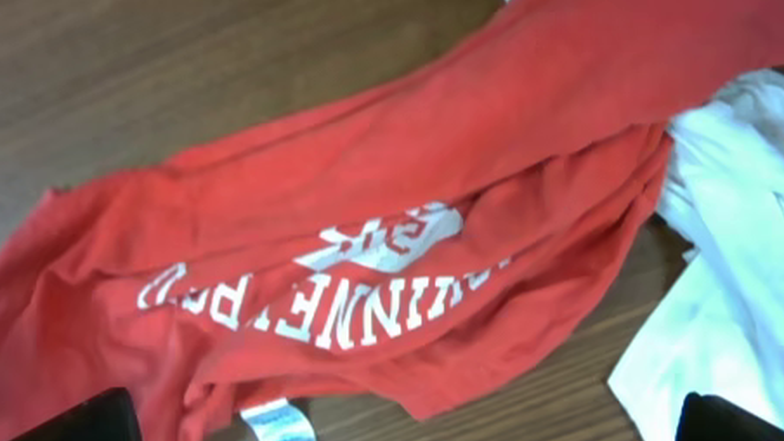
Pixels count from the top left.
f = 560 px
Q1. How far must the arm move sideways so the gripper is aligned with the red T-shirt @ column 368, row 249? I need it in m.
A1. 0.032 to the left

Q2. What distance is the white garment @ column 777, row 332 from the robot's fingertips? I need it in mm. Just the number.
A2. 282

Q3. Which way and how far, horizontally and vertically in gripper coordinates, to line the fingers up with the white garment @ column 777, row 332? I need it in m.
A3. 0.191 to the right, 0.112 down

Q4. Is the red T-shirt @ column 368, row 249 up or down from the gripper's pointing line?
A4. down

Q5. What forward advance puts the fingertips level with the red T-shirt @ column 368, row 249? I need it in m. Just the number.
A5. 0.225

